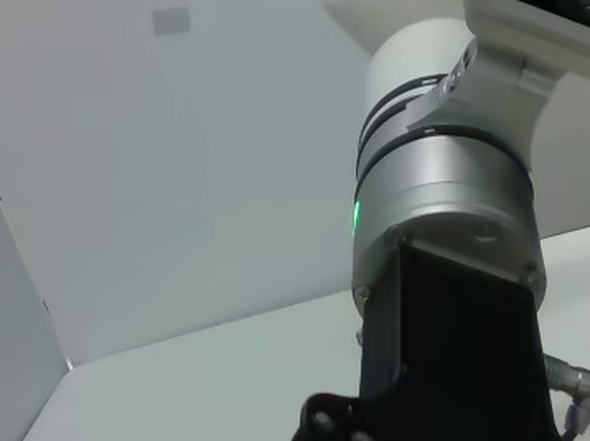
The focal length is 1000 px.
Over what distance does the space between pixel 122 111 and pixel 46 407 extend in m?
0.27

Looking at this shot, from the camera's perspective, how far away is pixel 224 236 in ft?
2.97

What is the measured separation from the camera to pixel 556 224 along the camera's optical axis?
910mm

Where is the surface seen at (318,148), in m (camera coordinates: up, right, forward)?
(0.062, 0.020, 0.883)

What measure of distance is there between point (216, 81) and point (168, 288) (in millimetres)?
197

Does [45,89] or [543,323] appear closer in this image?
[543,323]

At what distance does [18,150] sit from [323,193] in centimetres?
27.4

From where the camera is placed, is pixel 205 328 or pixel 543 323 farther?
pixel 205 328

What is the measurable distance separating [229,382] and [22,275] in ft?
0.77

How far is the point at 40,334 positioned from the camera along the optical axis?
2.949ft

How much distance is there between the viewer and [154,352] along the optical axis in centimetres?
90.7

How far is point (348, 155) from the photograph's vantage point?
0.88 meters

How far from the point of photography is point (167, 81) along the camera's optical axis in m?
0.87

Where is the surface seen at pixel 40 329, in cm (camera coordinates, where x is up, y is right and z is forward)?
(-10.0, -23.3, 90.1)

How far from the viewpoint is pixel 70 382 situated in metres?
0.91

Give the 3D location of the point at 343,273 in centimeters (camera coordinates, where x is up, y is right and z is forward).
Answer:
(-4.9, 4.4, 91.4)

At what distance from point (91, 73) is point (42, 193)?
11.9 cm

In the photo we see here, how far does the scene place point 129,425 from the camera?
2.535 feet

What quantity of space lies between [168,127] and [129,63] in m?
0.06

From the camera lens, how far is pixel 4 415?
791mm
